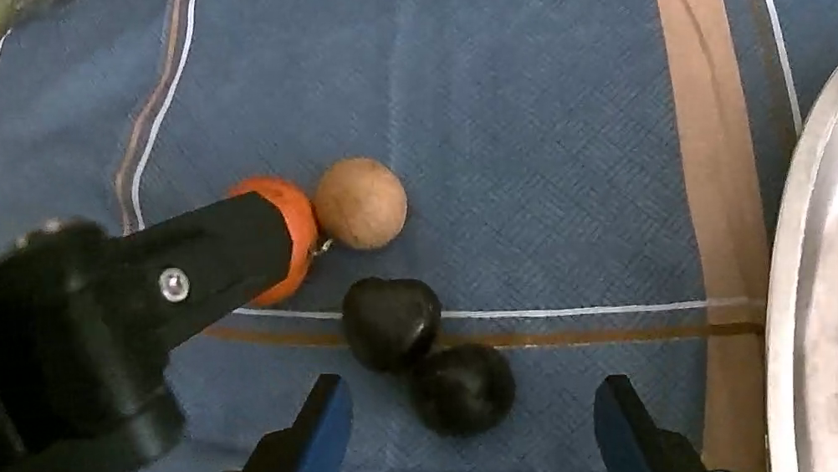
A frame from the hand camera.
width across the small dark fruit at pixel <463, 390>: 2.5 cm
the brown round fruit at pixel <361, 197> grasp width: 2.5 cm
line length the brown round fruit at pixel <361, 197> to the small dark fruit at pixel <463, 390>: 5.5 cm
